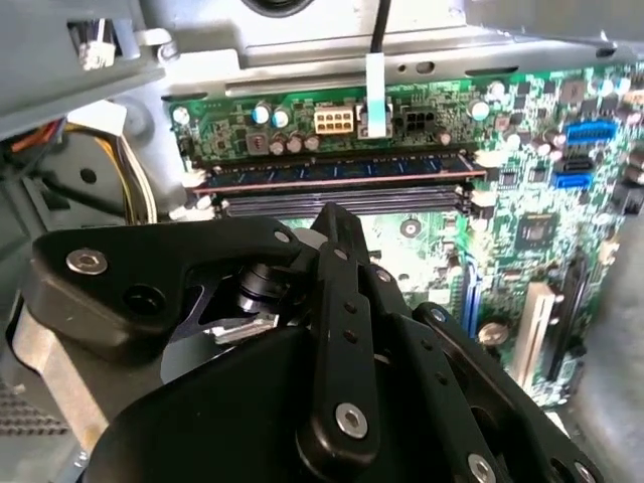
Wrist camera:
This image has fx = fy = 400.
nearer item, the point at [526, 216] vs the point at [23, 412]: point at [23, 412]
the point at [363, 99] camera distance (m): 0.196
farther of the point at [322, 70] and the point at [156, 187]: point at [156, 187]
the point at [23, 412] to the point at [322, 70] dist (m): 0.199
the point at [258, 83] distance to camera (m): 0.205
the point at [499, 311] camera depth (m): 0.260
